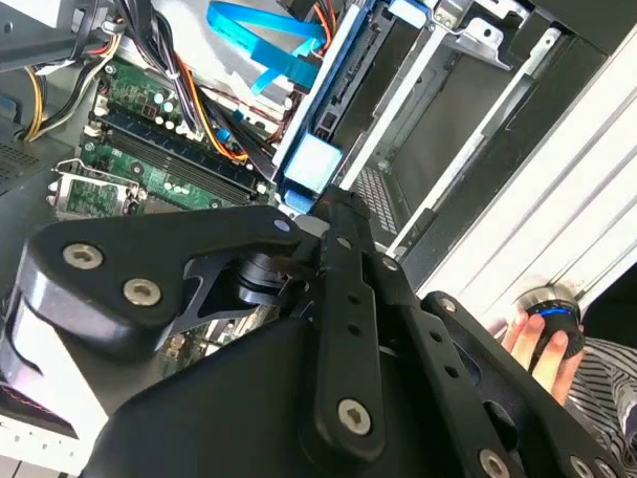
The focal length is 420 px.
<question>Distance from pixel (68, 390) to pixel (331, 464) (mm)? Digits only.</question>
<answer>45</answer>
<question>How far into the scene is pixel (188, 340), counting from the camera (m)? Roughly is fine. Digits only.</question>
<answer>0.44</answer>
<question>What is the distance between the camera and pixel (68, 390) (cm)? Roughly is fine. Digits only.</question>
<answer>7</answer>
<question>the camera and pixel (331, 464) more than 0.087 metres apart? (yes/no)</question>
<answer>No</answer>
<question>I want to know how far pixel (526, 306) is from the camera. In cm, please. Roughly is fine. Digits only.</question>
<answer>45</answer>
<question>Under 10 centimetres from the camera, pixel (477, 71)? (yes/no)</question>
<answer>No</answer>
